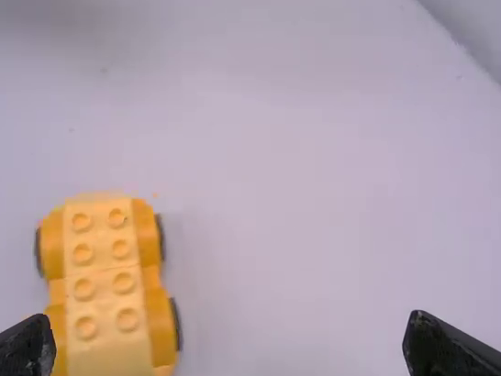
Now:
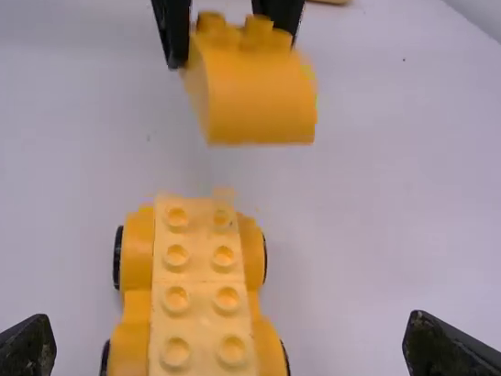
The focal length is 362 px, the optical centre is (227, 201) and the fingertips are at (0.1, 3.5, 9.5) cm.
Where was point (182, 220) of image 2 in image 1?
[85, 223]
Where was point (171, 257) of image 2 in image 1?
[77, 255]
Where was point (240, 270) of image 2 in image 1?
[135, 256]
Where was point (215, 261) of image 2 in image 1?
[113, 253]
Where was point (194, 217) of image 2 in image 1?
[94, 219]
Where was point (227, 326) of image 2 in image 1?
[123, 302]
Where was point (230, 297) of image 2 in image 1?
[126, 279]
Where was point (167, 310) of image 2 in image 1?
[77, 297]
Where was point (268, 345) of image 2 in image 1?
[158, 307]
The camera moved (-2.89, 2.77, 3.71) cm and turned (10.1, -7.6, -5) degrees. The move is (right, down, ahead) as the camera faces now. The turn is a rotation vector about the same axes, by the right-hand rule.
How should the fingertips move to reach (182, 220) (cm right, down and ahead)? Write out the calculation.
Match in image 1: (85, 223)
Lens distortion: small
Without the rotation = (85, 223) rotated by (-10.1, 7.6, 5) degrees = (131, 276)
Parallax in y = 276 − 220 = 56 px
Pixels from centre = 276 − 201 = 75 px
Depth = (focal length × move down − pixels from centre × move ahead) / parallax = (362 × 2.77 − 75 × 3.71) / 56 = (1002.74 − 278.25) / 56 = 724.49 / 56 = 12.9 cm
Right of the camera = (x − centre x) × depth / focal length = (182 − 227) × 12.9 / 362 = -1.6 cm
Down from the camera = (y − centre y) × depth / focal length = (220 − 201) × 12.9 / 362 = 0.7 cm
Offset = (right, down, depth) − fingertips = (-1.6, 0.7, 12.9) − (0.1, 3.5, 9.5) = (-1.7, -2.8, 3.4) cm
Would the fingertips close on that exact spot? no
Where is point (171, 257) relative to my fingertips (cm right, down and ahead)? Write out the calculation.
Match in image 1: (77, 255)
Lens distortion: small
Without the rotation = (77, 255) rotated by (-10.1, 7.6, 5) degrees = (119, 307)
Parallax in x = 119 − 171 = -52 px
Pixels from centre = 119 − 227 = -108 px
Depth = (focal length × move right − pixels from centre × move ahead) / parallax = (362 × (-2.89) − (-108) × 3.71) / (-52) = (-1046.18 − (-400.68)) / (-52) = -645.5 / (-52) = 12.4 cm
Right of the camera = (x − centre x) × depth / focal length = (171 − 227) × 12.4 / 362 = -1.9 cm
Down from the camera = (y − centre y) × depth / focal length = (257 − 201) × 12.4 / 362 = 1.9 cm
Offset = (right, down, depth) − fingertips = (-1.9, 1.9, 12.4) − (0.1, 3.5, 9.5) = (-2.0, -1.6, 2.9) cm
Would the fingertips close on that exact spot? no
